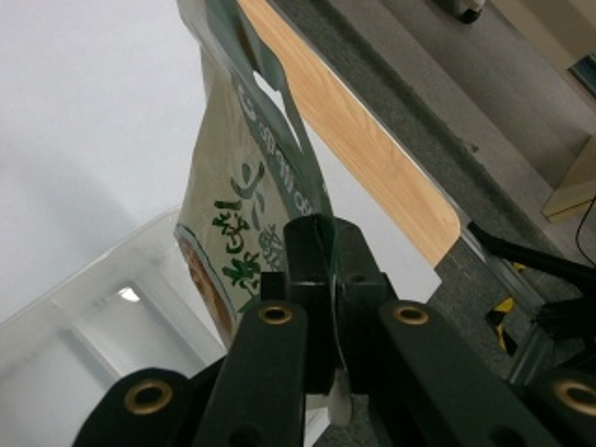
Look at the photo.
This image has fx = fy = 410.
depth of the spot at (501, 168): 1.41 m
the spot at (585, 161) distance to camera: 1.49 m
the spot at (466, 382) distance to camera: 0.06 m
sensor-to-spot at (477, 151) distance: 1.40 m
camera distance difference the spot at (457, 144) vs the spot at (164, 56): 1.02 m
